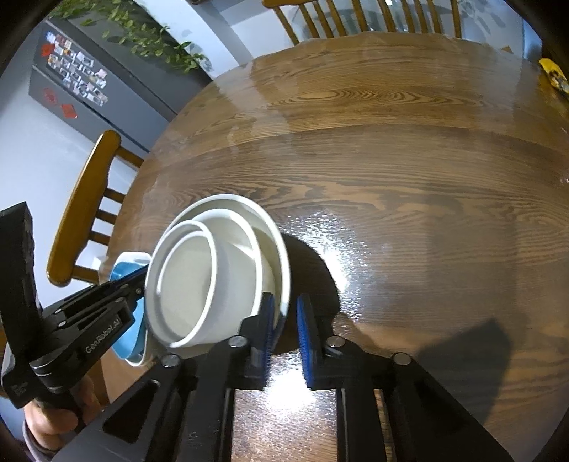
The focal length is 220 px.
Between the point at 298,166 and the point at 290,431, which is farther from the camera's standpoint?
the point at 298,166

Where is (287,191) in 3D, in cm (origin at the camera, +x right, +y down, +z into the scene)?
(0.4, -5.0, 20.9)

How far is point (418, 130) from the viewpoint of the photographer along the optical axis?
16.8 centimetres

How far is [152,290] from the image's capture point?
153 mm

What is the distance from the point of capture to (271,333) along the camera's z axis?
9.6cm

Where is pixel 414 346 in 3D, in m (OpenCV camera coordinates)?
(0.092, 0.071, 0.119)

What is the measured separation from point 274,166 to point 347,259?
13.2cm

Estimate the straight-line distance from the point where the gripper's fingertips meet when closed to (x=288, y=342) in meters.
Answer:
0.052

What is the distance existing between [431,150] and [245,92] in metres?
0.335

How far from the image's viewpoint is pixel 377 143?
0.184 meters

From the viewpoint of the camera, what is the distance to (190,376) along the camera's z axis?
0.212 ft

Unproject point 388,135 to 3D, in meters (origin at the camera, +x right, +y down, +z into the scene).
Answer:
(0.105, -0.107, 0.181)

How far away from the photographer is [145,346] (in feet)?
0.616

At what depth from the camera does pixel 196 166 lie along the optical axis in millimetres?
302

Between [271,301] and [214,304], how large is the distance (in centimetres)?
3.1

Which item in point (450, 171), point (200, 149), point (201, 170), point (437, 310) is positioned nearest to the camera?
point (437, 310)

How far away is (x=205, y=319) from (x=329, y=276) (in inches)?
3.82

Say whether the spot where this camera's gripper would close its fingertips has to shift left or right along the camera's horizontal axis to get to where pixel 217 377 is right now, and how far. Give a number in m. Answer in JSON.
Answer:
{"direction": "left", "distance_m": 0.022}

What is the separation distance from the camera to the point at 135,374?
8.75 inches

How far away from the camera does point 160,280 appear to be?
0.160m

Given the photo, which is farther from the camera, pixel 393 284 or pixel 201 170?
pixel 201 170

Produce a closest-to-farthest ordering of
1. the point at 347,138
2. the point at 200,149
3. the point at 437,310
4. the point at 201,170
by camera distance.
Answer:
the point at 437,310 → the point at 347,138 → the point at 201,170 → the point at 200,149

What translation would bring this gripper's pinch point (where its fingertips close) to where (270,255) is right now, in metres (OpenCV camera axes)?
(-0.009, -0.029, 0.008)

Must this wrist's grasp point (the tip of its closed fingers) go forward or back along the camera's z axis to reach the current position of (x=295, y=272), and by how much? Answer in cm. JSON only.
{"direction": "forward", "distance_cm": 4.8}

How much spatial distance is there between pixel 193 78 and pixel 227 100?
1.059 metres

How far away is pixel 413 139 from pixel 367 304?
0.160 meters

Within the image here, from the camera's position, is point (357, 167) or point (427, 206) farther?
point (357, 167)
